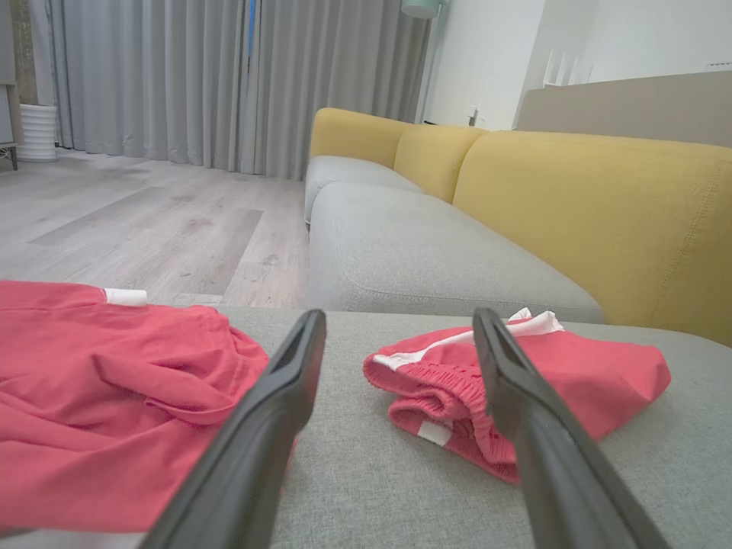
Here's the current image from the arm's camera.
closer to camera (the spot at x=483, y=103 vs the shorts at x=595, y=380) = the shorts at x=595, y=380
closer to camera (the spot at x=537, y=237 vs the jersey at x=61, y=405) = the jersey at x=61, y=405
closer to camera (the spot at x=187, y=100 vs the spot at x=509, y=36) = the spot at x=509, y=36
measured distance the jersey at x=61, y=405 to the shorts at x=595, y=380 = 0.31 m
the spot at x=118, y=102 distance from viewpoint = 3.12 m
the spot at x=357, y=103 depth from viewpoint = 3.39 m
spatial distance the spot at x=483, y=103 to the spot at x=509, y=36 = 0.34 m
